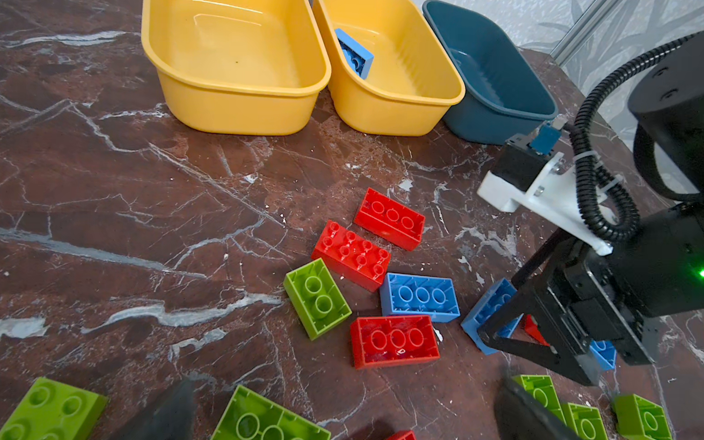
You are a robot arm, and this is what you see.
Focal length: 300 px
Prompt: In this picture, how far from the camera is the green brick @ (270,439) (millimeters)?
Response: Measured from the camera, the green brick @ (270,439) is 177 mm away.

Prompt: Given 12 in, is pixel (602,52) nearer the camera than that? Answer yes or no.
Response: No

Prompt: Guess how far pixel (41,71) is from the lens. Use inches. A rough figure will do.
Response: Pixel (41,71) appears at a camera distance of 11 in.

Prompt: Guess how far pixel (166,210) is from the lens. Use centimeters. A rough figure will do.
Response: Looking through the camera, pixel (166,210) is about 25 cm away.

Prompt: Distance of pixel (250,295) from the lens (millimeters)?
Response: Pixel (250,295) appears at a camera distance of 234 mm.

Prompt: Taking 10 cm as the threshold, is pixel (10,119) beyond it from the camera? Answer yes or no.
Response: Yes

